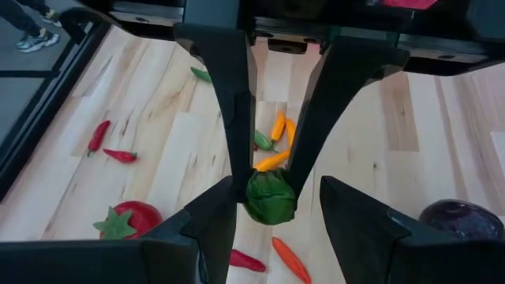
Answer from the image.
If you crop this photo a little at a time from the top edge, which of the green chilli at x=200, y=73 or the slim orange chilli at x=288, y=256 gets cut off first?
the green chilli
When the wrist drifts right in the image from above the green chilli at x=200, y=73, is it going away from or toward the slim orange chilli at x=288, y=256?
toward
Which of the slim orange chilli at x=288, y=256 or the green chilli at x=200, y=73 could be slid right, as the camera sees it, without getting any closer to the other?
the slim orange chilli
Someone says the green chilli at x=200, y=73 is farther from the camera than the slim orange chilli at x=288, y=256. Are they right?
yes
